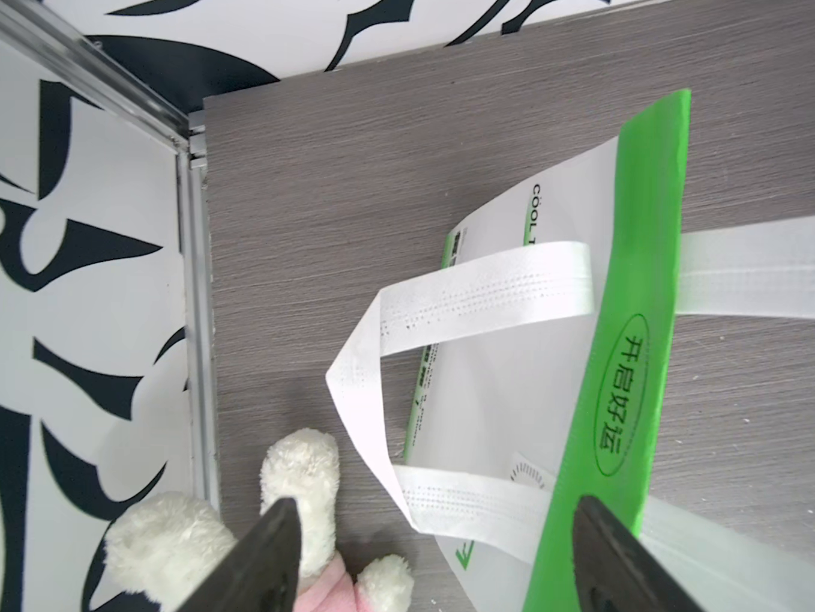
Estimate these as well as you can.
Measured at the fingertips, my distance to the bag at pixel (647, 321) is 3.6 inches.
